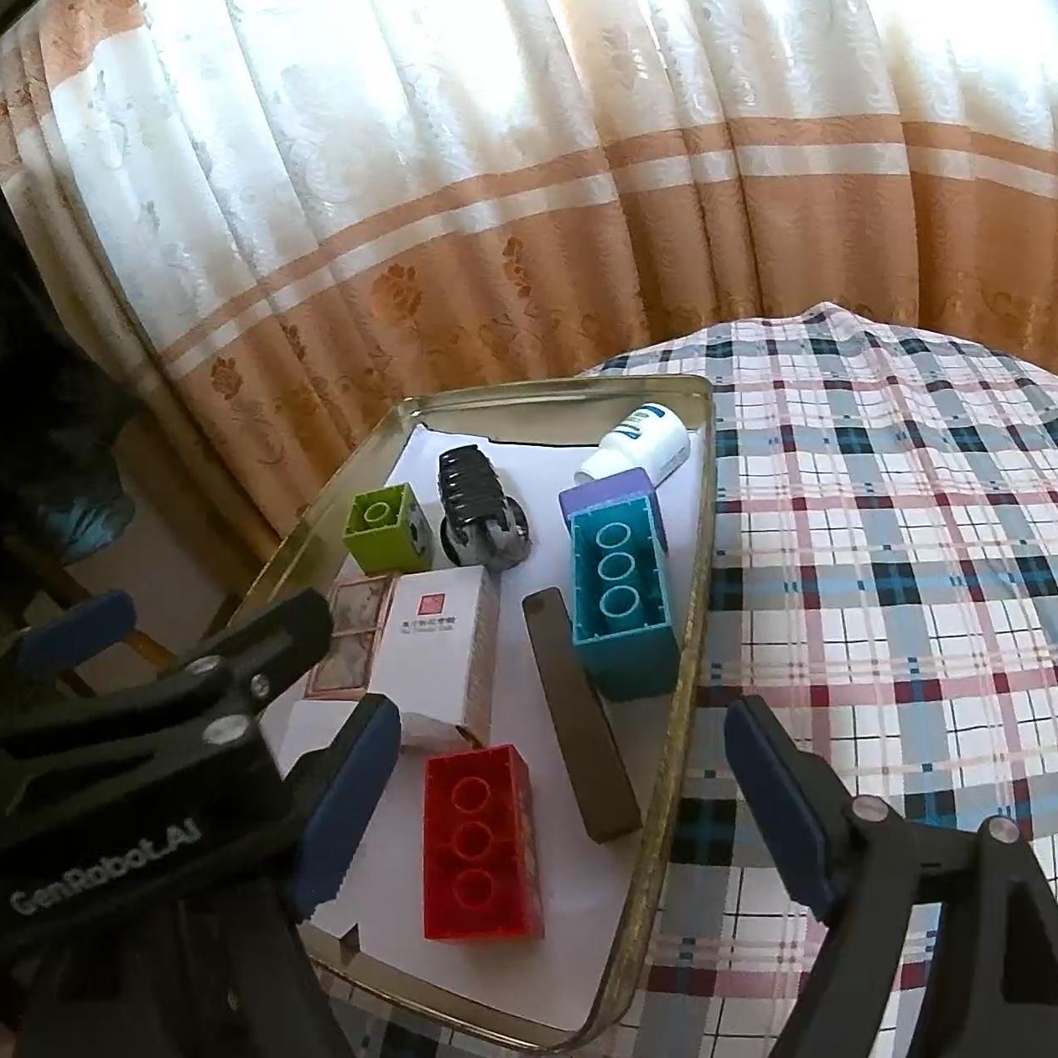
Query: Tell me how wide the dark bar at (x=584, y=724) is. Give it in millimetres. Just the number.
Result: 17
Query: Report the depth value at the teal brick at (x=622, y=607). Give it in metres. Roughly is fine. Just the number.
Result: 0.17
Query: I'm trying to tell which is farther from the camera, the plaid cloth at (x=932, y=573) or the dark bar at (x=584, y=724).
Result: plaid cloth
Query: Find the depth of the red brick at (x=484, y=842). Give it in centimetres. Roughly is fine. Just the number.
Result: 14
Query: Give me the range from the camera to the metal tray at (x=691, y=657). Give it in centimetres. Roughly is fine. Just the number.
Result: 15
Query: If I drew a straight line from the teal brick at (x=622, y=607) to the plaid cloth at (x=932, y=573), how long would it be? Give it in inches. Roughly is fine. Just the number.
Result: 6
